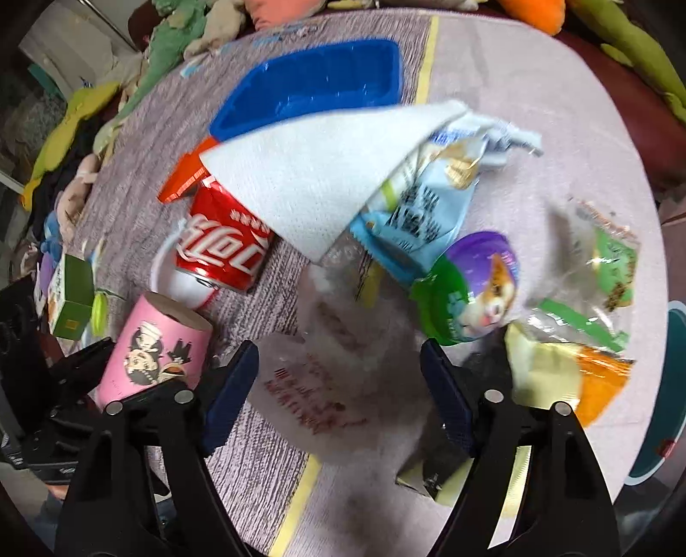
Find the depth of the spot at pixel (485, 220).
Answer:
Somewhere near 14.7 centimetres.
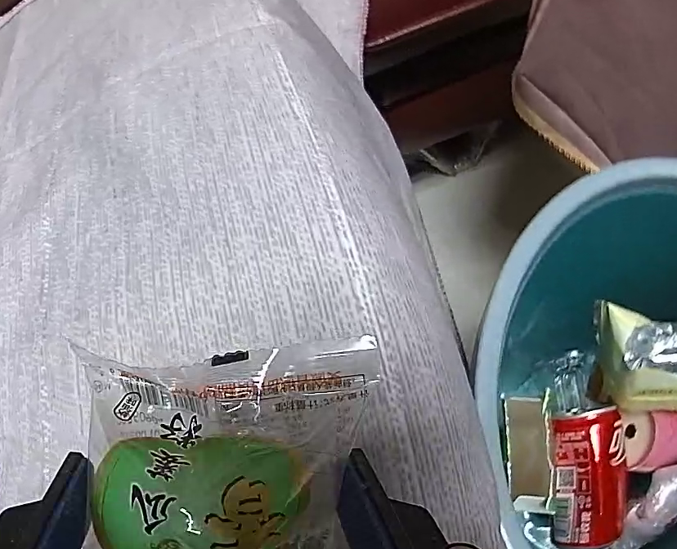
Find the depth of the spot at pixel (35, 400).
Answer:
Somewhere near 17.4 centimetres.
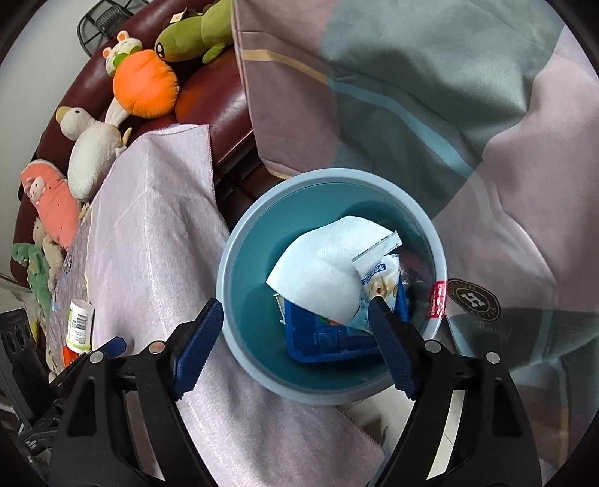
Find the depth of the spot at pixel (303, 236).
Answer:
Somewhere near 31.1 centimetres.
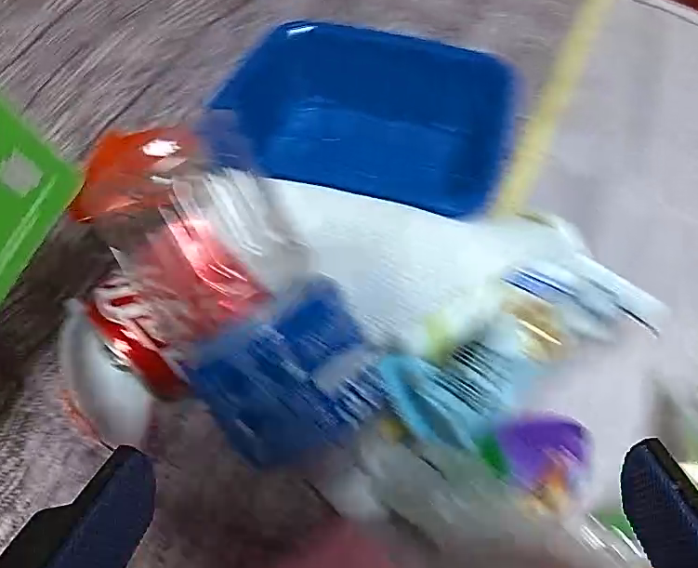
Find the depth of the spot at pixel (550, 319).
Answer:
Somewhere near 20.2 centimetres.
